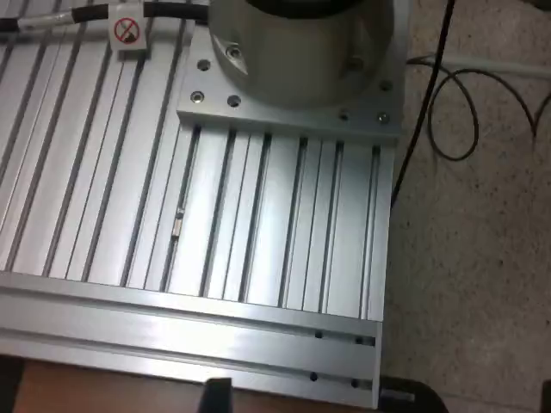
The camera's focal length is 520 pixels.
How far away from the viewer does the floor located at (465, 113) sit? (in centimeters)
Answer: roughly 138.9 cm
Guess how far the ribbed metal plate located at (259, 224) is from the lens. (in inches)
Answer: roughly 16.3 in
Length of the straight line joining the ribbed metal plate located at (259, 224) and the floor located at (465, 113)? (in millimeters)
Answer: roughly 1133 mm
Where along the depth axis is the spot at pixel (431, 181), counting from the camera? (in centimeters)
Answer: roughly 133.1 cm
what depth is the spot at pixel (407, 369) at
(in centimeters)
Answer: roughly 118.9 cm
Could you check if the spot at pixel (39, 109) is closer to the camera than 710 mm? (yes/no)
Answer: yes
